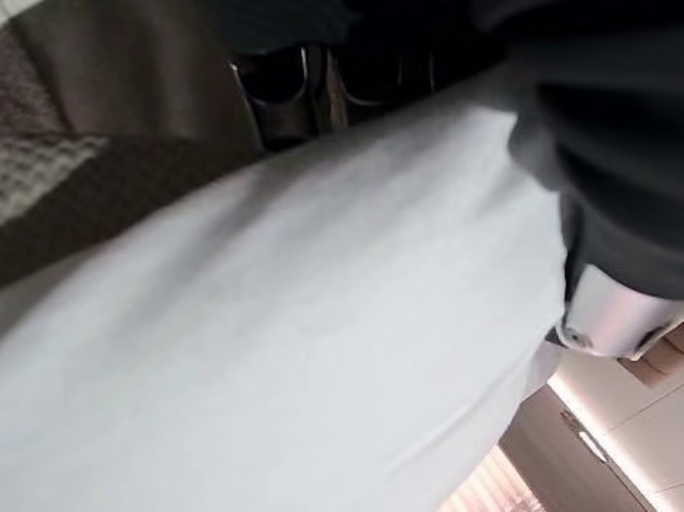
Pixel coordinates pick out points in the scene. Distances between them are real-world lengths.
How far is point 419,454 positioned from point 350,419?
31 mm

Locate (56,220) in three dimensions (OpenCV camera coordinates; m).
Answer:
(-0.060, -0.007, 0.106)

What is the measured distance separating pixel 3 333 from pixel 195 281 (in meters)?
0.034

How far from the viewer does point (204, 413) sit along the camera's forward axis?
0.310 ft

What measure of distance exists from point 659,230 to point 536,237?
0.111 feet

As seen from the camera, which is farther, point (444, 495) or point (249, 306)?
point (444, 495)

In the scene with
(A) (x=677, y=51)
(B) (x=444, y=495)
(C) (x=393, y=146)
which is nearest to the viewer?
(A) (x=677, y=51)

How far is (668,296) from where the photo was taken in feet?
0.296

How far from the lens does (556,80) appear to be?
0.065 meters

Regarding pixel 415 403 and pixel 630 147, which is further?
pixel 415 403

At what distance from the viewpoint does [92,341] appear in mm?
91

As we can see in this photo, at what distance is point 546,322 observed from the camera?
4.56 inches

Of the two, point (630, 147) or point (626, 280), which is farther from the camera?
point (626, 280)

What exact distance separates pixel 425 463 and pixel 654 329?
0.072 m

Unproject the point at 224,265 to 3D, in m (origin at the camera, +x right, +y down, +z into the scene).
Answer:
(-0.022, 0.002, 0.092)

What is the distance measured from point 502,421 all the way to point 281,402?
0.308 feet

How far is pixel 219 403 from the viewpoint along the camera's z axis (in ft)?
0.310

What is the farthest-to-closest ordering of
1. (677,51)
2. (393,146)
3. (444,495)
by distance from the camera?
1. (444,495)
2. (393,146)
3. (677,51)

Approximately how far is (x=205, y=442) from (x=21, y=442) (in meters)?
0.032

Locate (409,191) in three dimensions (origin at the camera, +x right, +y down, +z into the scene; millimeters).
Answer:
(14, -13, 92)

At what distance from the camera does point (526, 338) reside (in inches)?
4.53

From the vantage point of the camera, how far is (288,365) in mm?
97

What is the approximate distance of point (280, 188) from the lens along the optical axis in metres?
0.092
